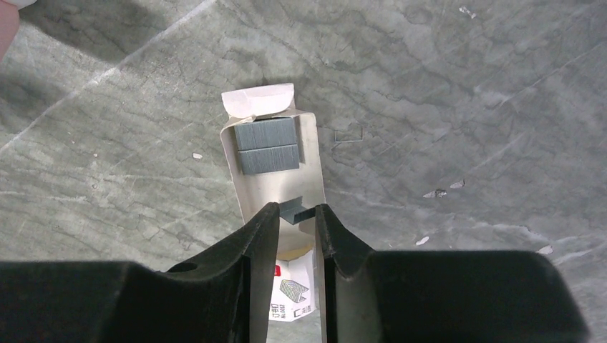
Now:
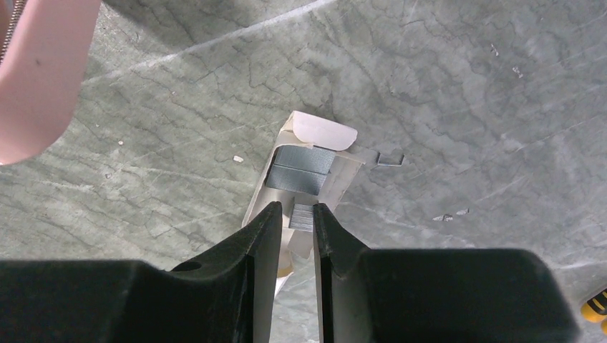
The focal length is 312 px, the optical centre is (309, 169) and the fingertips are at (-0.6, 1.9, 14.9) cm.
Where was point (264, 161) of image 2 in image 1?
[222, 154]
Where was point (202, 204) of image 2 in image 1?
[179, 203]
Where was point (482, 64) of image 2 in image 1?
[420, 12]
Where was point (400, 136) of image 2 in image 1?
[352, 109]
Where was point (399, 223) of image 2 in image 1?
[385, 204]
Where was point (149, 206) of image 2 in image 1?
[135, 211]
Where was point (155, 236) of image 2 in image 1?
[149, 239]
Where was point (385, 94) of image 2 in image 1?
[319, 67]
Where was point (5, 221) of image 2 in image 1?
[31, 235]
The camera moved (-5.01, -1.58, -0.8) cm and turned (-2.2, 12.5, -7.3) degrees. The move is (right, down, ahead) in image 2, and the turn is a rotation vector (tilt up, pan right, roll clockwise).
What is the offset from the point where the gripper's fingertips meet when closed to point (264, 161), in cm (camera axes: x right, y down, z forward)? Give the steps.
In image 1: (222, 154)
Lens distortion: small
Without the rotation = (222, 154) rotated by (2.2, -12.5, 7.3) degrees = (146, 123)
Disparity in x = 146 - 264 = -118 px
Pixels from centre = 146 - 309 = -163 px
Depth = (focal length × move right - pixels from centre × move ahead) / disparity = (312 × (-5.01) - (-163) × (-0.8)) / (-118) = (-1563.12 - 130.4) / (-118) = -1693.52 / (-118) = 14.4 cm
Right of the camera = (x - centre x) × depth / focal length = (264 - 309) × 14.4 / 312 = -2.1 cm
Down from the camera = (y - centre y) × depth / focal length = (161 - 169) × 14.4 / 312 = -0.4 cm
From the fingertips = (right, down, depth) - fingertips = (-2.1, -0.4, 14.4) - (-0.6, 1.9, 14.9) = (-1.5, -2.3, -0.5) cm
Would the fingertips close on that exact spot? no
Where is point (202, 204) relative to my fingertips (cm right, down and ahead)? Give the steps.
In image 1: (179, 203)
Lens distortion: small
Without the rotation = (179, 203) rotated by (2.2, -12.5, 7.3) degrees = (87, 171)
Disparity in x = 87 - 202 = -115 px
Pixels from centre = 87 - 309 = -222 px
Depth = (focal length × move right - pixels from centre × move ahead) / disparity = (312 × (-5.01) - (-222) × (-0.8)) / (-115) = (-1563.12 - 177.6) / (-115) = -1740.72 / (-115) = 15.1 cm
Right of the camera = (x - centre x) × depth / focal length = (202 - 309) × 15.1 / 312 = -5.2 cm
Down from the camera = (y - centre y) × depth / focal length = (204 - 169) × 15.1 / 312 = 1.7 cm
From the fingertips = (right, down, depth) - fingertips = (-5.2, 1.7, 15.1) - (-0.6, 1.9, 14.9) = (-4.6, -0.2, 0.2) cm
Would the fingertips close on that exact spot? maybe
